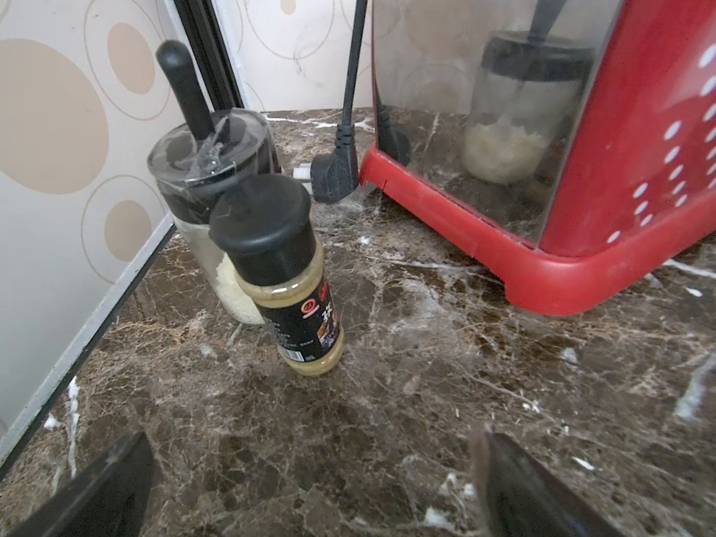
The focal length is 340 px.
1. to point at the small seasoning bottle at <261, 228> how must the gripper move in left right and up down
In millimeters, please.
19 to the left, 40 up
2. How far must the fingertips go to be at the red polka-dot toaster in millimeters? Leave out the unit.
147
3. remaining end effector advance to the small seasoning bottle at <261, 228> in millimeters? Leave out the unit.
55
